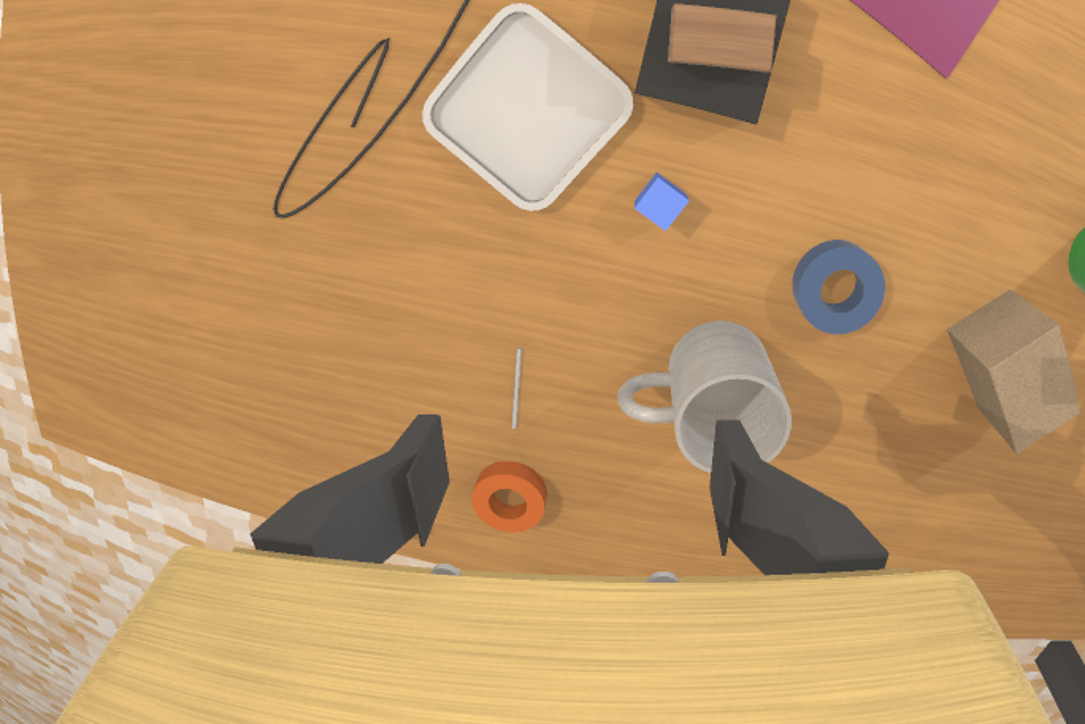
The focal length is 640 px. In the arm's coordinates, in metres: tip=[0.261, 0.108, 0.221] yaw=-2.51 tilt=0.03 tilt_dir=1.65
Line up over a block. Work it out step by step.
Block: at (722, 37)
Going straight down, the gripper lands at: (614, 202)
Error right in the picture: about 0.060 m
Error up in the picture: about 0.109 m
Picture right, in the arm's axes = (cos(yaw), sin(yaw)) = (cos(-2.51), sin(-2.51)) = (-0.807, -0.590)
Picture up, in the arm's axes = (-sin(yaw), cos(yaw)) = (0.590, -0.807)
Move = error right * picture right + error up * picture up = 0.060 * (-0.807, -0.590) + 0.109 * (0.590, -0.807) = (0.016, -0.123) m
New position = tip + move = (0.261, 0.108) + (0.016, -0.123) = (0.277, -0.015) m
Distance to move = sqrt(0.016^2 + (-0.123)^2) = 0.124 m
Lined up to begin with (within 0.02 m)? 0.124 >= 0.02, so no
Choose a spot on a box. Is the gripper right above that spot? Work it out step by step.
Box: at (700, 80)
Going straight down, the gripper lands at: (614, 202)
Error right in the picture: about 0.051 m
Error up in the picture: about 0.084 m
Picture right, in the arm's axes = (cos(yaw), sin(yaw)) = (cos(-2.51), sin(-2.51)) = (-0.807, -0.590)
Picture up, in the arm's axes = (-sin(yaw), cos(yaw)) = (0.590, -0.807)
Move = error right * picture right + error up * picture up = 0.051 * (-0.807, -0.590) + 0.084 * (0.590, -0.807) = (0.008, -0.098) m
New position = tip + move = (0.261, 0.108) + (0.008, -0.098) = (0.269, 0.010) m
Distance to move = sqrt(0.008^2 + (-0.098)^2) = 0.098 m
Lined up (within 0.02 m)? 0.098 >= 0.02, so no
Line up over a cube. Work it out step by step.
Cube: at (660, 200)
Going straight down, the gripper lands at: (614, 202)
Error right in the picture: about 0.030 m
Error up in the picture: about 0.007 m
Picture right, in the arm's axes = (cos(yaw), sin(yaw)) = (cos(-2.51), sin(-2.51)) = (-0.807, -0.590)
Picture up, in the arm's axes = (-sin(yaw), cos(yaw)) = (0.590, -0.807)
Move = error right * picture right + error up * picture up = 0.030 * (-0.807, -0.590) + 0.007 * (0.590, -0.807) = (-0.020, -0.023) m
New position = tip + move = (0.261, 0.108) + (-0.020, -0.023) = (0.241, 0.085) m
Distance to move = sqrt((-0.020)^2 + (-0.023)^2) = 0.030 m
Lined up to begin with (within 0.02 m)? 0.030 >= 0.02, so no
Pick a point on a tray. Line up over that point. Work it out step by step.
Tray: at (527, 107)
Going straight down, the gripper lands at: (614, 202)
Error right in the picture: about -0.057 m
Error up in the picture: about 0.065 m
Picture right, in the arm's axes = (cos(yaw), sin(yaw)) = (cos(-2.51), sin(-2.51)) = (-0.807, -0.590)
Picture up, in the arm's axes = (-sin(yaw), cos(yaw)) = (0.590, -0.807)
Move = error right * picture right + error up * picture up = -0.057 * (-0.807, -0.590) + 0.065 * (0.590, -0.807) = (0.084, -0.019) m
New position = tip + move = (0.261, 0.108) + (0.084, -0.019) = (0.345, 0.089) m
Distance to move = sqrt(0.084^2 + (-0.019)^2) = 0.086 m
Lined up to begin with (within 0.02 m)? 0.086 >= 0.02, so no
